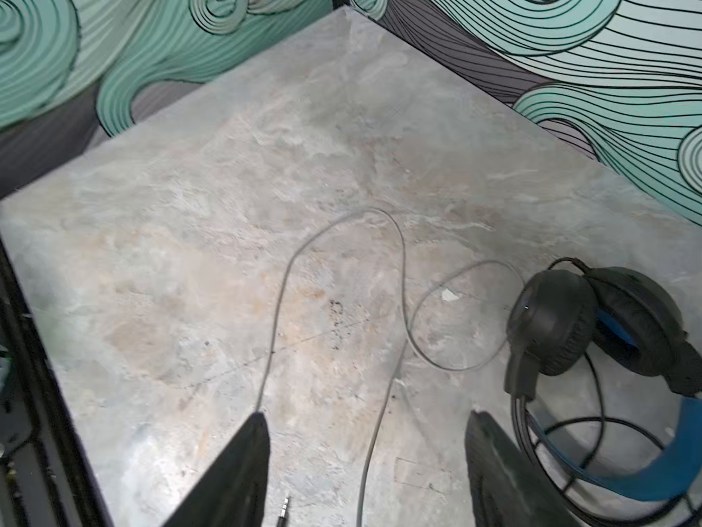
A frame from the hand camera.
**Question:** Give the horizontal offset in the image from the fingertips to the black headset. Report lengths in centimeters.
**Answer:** Right: 23.5 centimeters.

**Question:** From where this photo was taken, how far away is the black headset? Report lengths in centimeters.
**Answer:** 34.4 centimeters.

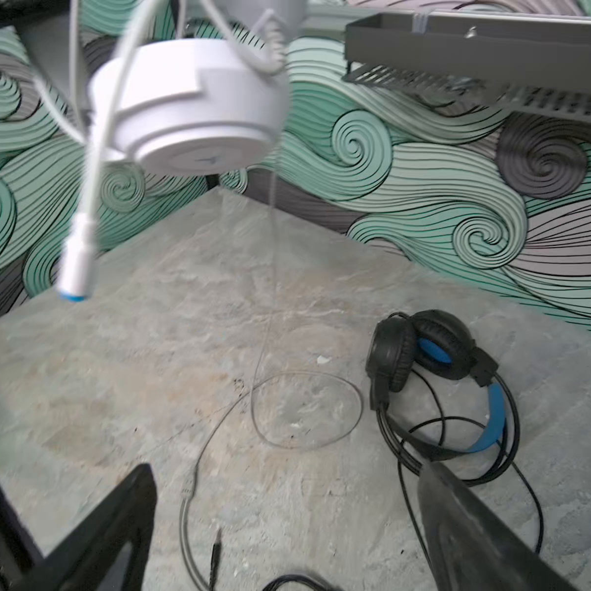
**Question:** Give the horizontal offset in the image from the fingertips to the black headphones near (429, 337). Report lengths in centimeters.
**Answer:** Right: 20.6 centimeters.

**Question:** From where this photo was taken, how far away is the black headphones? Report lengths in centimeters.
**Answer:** 47.2 centimeters.

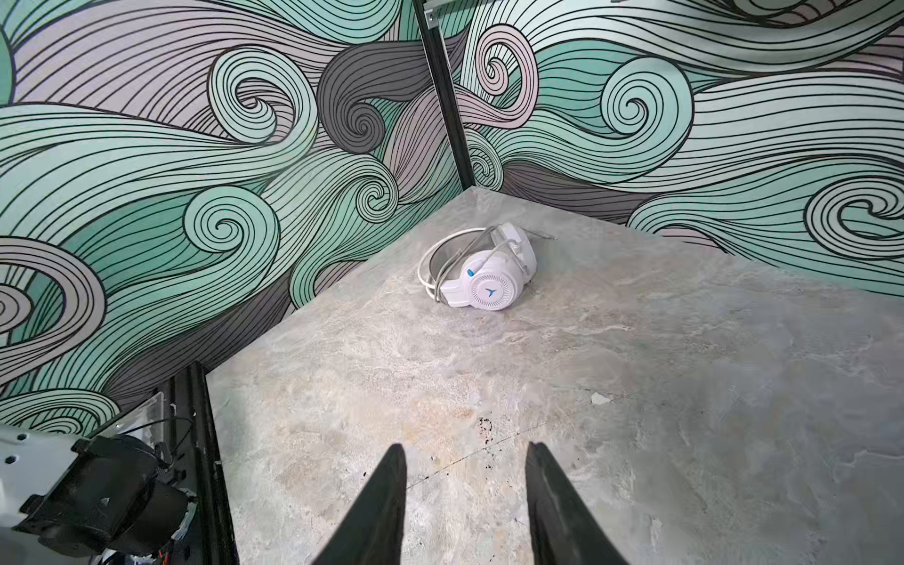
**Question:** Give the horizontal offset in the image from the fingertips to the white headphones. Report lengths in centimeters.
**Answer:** Right: 4.0 centimeters.

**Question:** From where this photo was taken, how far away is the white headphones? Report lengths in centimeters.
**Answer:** 47.4 centimeters.

